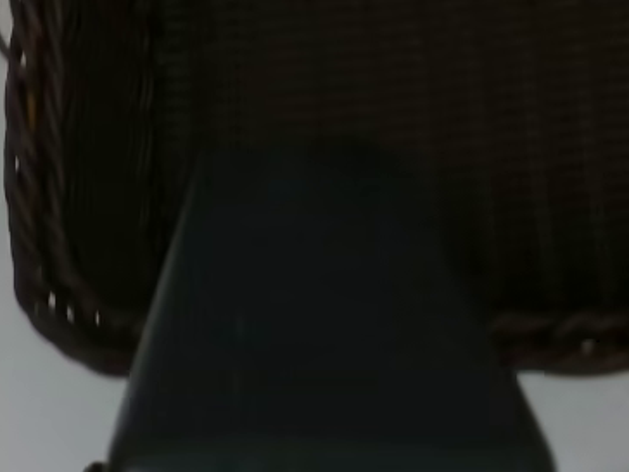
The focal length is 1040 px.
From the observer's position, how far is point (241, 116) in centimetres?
37.7

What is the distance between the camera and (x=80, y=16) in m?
0.30

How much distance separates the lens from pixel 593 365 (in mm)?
265

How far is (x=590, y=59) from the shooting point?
1.296 feet

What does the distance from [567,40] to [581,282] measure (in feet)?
0.30

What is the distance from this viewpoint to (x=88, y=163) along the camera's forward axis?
11.70 inches

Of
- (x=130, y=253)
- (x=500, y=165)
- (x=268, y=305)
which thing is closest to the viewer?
(x=268, y=305)

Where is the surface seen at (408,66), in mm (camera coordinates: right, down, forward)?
(35, -62, 388)

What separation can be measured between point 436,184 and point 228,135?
76 mm

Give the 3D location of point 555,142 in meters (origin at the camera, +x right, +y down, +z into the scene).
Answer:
(0.088, -0.034, 0.386)

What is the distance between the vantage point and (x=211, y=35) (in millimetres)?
383

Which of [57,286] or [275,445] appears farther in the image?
[57,286]

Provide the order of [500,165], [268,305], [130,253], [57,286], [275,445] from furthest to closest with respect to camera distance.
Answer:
[500,165] > [130,253] > [57,286] > [268,305] > [275,445]

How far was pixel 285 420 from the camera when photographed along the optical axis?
7.9cm

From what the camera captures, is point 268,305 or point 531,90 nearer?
point 268,305

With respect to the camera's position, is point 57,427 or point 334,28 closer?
point 57,427

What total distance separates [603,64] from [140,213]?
0.593ft

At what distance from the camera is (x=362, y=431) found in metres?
0.08

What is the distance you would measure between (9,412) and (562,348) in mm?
183

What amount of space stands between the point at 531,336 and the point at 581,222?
12.6 centimetres

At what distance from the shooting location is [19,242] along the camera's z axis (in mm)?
258

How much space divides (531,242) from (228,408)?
0.31 m

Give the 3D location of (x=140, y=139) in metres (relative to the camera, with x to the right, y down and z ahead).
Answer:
(-0.059, -0.033, 0.355)
